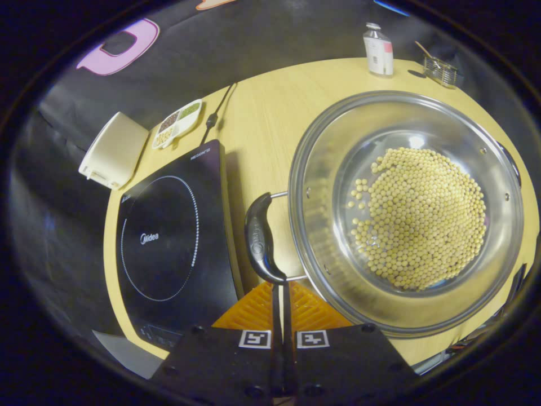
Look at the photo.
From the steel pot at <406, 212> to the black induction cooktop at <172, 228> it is 28 cm.
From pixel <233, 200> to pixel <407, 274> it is 24 cm.
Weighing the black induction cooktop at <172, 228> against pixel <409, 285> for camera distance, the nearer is pixel <409, 285>.
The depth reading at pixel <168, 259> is 19 cm.
